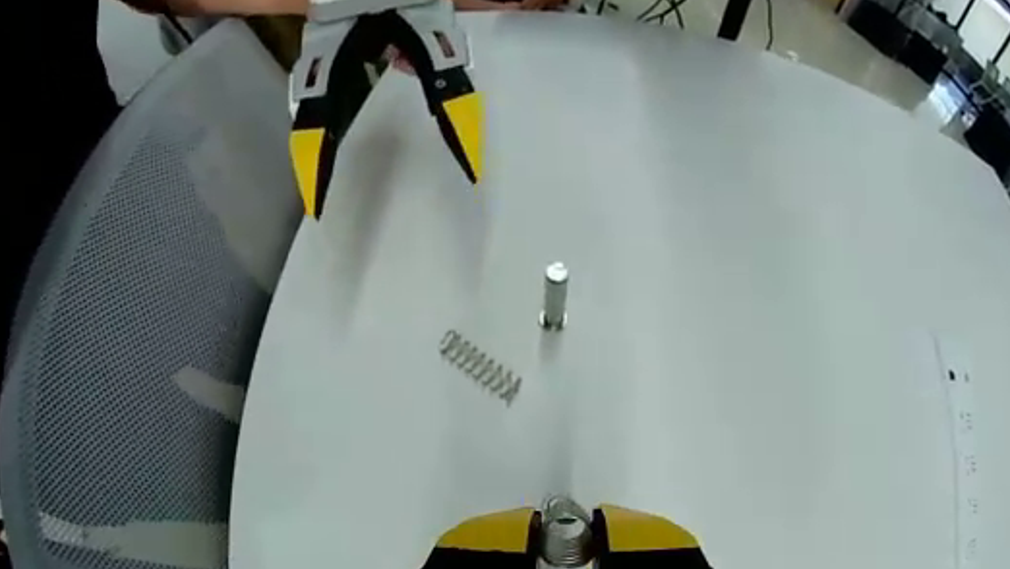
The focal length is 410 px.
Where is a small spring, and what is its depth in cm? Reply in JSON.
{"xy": [461, 353], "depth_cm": 23.6}
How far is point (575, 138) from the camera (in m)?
0.320
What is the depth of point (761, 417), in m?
0.230
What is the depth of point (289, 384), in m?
0.221
